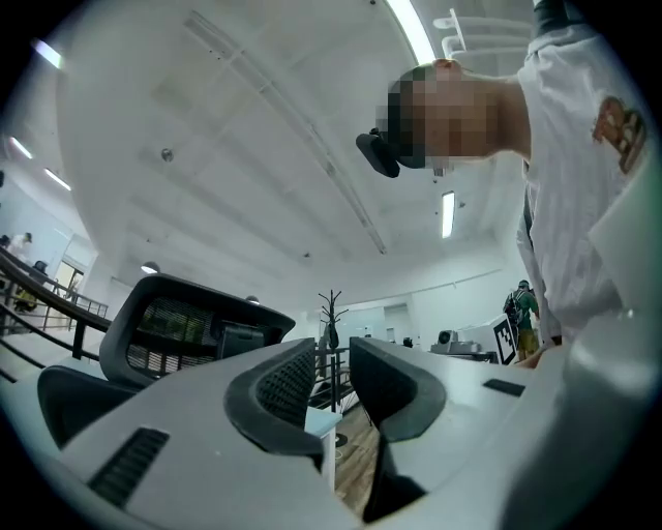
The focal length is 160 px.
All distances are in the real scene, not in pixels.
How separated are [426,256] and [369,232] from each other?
6.489 ft

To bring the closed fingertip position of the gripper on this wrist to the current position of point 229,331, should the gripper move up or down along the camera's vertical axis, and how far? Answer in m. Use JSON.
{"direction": "down", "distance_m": 0.034}

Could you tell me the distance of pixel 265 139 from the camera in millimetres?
1997

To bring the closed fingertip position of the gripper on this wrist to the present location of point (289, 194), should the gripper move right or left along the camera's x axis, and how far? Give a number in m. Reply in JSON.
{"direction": "left", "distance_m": 0.901}

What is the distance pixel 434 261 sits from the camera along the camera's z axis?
415.7cm

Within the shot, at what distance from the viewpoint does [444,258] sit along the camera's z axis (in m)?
4.047

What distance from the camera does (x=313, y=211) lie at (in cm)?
349.9

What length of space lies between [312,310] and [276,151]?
4613 millimetres

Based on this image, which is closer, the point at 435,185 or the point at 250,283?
the point at 435,185

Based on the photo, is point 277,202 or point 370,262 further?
point 370,262

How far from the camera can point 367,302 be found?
475.3 cm

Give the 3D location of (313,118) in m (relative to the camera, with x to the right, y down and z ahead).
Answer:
(-0.256, -2.066, 1.735)

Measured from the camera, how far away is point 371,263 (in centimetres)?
503.3

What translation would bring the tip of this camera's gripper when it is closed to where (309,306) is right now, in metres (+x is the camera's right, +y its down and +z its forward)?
(-0.781, 1.443, 5.190)

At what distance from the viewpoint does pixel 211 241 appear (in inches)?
154.12

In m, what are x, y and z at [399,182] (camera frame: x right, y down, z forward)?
(1.340, -1.612, 2.751)

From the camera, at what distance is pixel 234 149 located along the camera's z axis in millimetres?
2048

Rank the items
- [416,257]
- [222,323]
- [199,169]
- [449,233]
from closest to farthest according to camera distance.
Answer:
1. [222,323]
2. [199,169]
3. [449,233]
4. [416,257]

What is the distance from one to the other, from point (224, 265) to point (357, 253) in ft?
14.964

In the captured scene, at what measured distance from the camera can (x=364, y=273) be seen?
503.3 cm

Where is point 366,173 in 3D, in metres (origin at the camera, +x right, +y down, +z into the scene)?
(0.640, -1.678, 2.619)

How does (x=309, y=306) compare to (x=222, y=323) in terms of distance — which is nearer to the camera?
(x=222, y=323)

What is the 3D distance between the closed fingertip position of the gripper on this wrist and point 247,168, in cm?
331.4

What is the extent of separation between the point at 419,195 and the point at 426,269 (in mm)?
2254

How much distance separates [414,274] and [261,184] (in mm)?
4569

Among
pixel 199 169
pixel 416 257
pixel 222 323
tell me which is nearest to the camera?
pixel 222 323

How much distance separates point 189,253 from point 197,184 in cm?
263.9
